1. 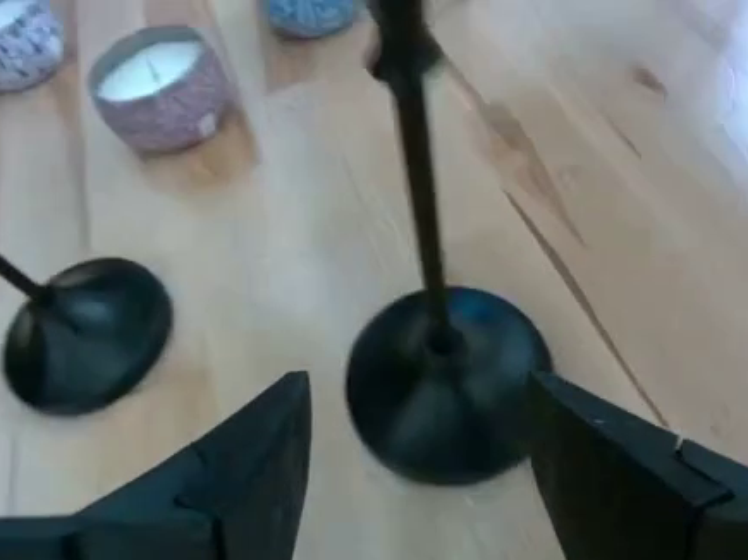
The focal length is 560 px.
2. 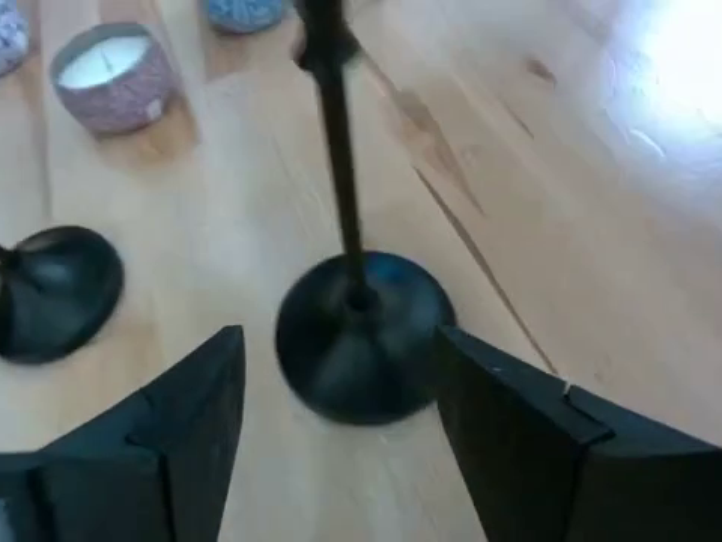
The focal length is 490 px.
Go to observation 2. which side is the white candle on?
Left.
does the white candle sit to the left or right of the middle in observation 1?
Left.
